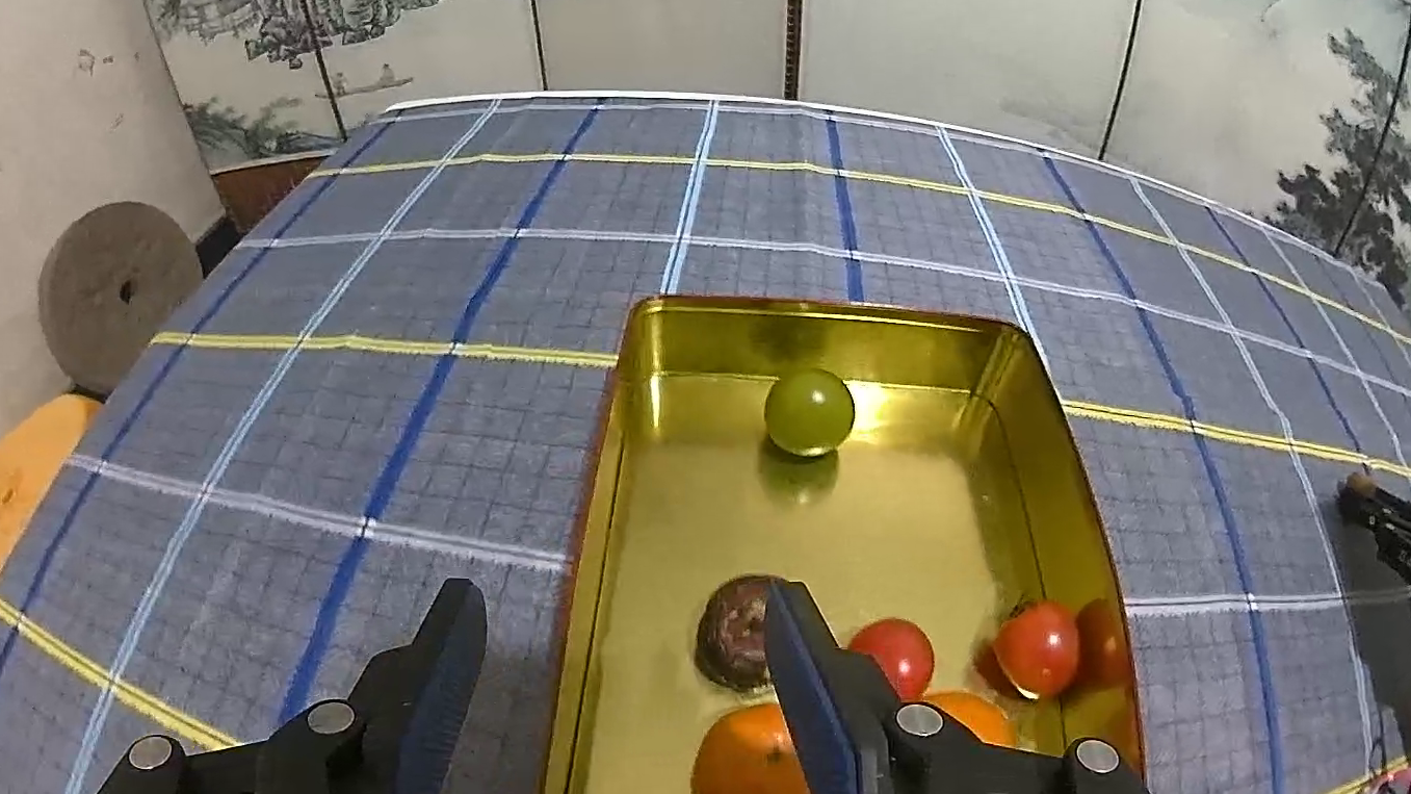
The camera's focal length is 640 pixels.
(1) Which way should the camera pan to bring the gold tin at <957, 509> to the middle of the frame: left or right?
A. right
B. left
Solution: A. right
(2) Which direction of camera yaw, right or left, would bring the gold tin at <957, 509> closer to the middle of the image?
A. right
B. left
Solution: A. right
